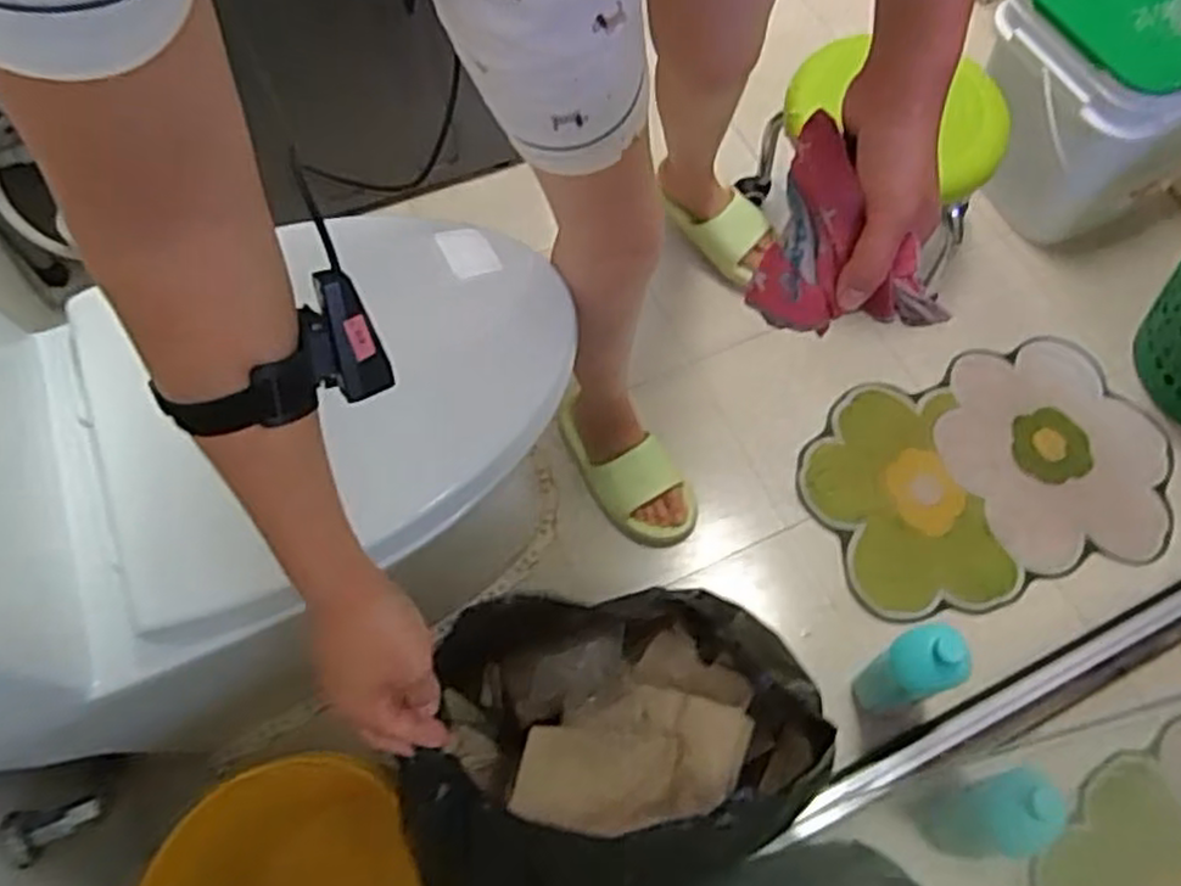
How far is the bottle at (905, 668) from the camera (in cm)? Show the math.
Endpoints: (852, 697), (969, 646)
Physical span: about 14.4 cm
Span in the image = sqrt((969 - 852)^2 + (697 - 646)^2) = 128 px
Focal length: about 850 px
Depth = focal length * physical span / span in the image = 850 * 14.4 / 128 = 95.6 cm
